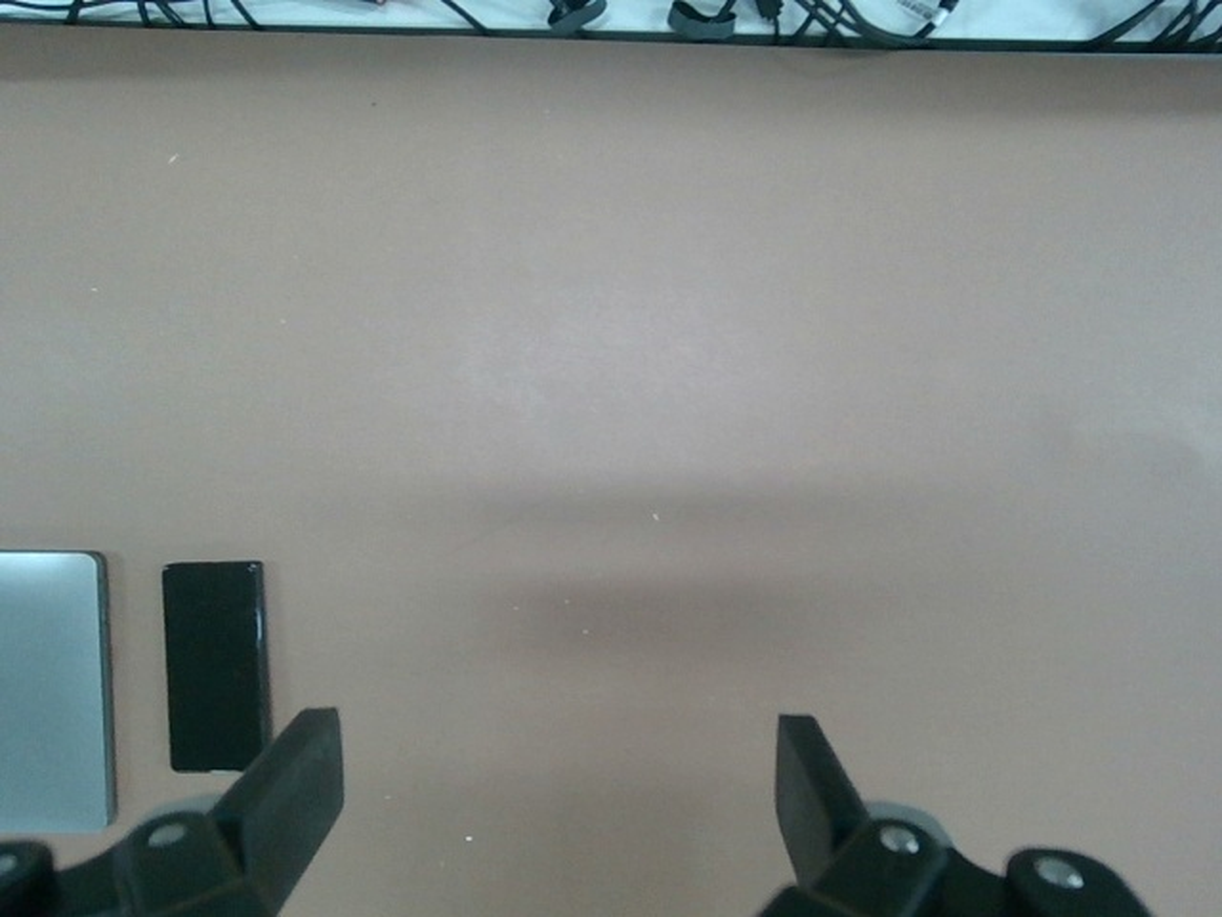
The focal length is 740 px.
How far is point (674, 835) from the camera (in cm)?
55.6
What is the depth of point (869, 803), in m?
0.554
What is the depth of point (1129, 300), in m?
0.531
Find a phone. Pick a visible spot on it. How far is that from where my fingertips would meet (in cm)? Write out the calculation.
Where the fingertips would meet: at (567, 730), depth: about 16.4 cm
Phone: at (214, 600), depth: about 53.8 cm
Forward = object depth - fingertip depth = 53.8 - 16.4 = 37.4 cm
Right of the fingertips: about -28.3 cm
Down from the fingertips: about 4.2 cm
Total distance = sqrt(forward^2 + right^2 + down^2) = sqrt(37.4^2 + (-28.3)^2 + 4.2^2) = 47.1 cm
